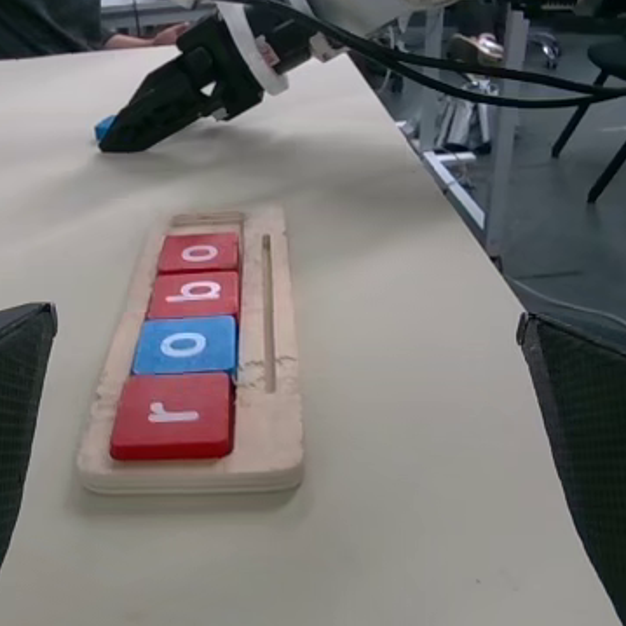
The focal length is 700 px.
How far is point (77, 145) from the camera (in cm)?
44.3
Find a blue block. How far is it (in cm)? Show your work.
Location: (175, 346)
Edges: (138, 345), (236, 345)
Apparent span = 236 - 138 = 98 px
Actual span: about 3.1 cm
Depth = focal length * actual span / apparent span = 700 * 3.1 / 98 = 22.1 cm
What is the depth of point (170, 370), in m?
0.205
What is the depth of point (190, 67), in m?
0.402
